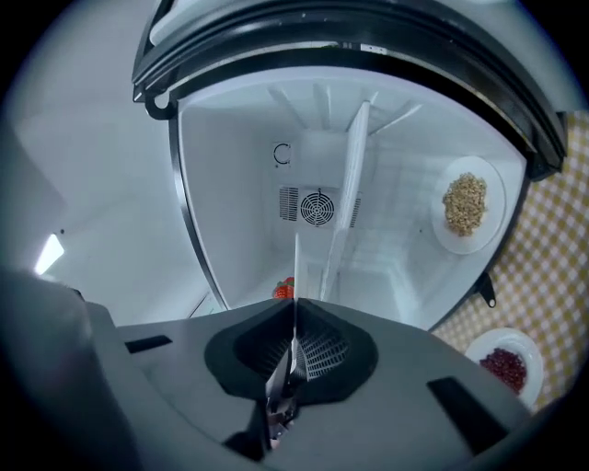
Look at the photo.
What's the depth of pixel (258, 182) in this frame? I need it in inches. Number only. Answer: 11.7
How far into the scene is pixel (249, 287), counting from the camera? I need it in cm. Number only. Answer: 32.5
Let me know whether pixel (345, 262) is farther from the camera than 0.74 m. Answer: No.
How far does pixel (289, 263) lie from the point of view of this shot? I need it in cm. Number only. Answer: 41.3
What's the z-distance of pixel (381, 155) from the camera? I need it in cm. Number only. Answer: 24.5
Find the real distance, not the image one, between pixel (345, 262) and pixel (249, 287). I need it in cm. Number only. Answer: 27.5
